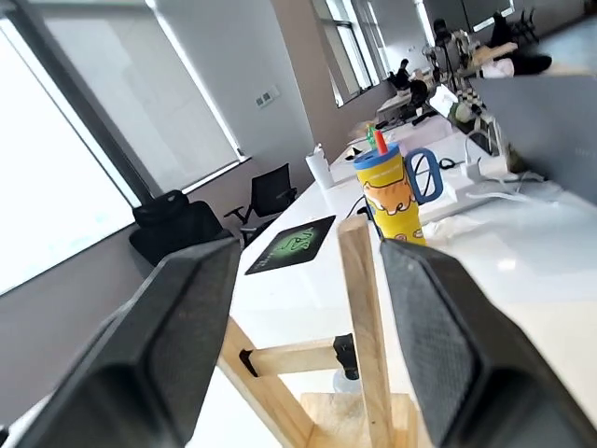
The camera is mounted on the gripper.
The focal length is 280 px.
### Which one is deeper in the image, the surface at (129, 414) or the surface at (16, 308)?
The surface at (16, 308), by depth.

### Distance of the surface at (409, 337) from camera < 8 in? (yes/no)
yes

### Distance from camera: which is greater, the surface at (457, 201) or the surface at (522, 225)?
The surface at (457, 201) is further.

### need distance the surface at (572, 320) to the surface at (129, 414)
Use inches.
Roughly 15.5 in in a straight line.

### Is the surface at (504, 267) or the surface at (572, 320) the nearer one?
The surface at (572, 320) sits closer.

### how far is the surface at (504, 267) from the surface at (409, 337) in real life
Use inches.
I get 15.8 in.

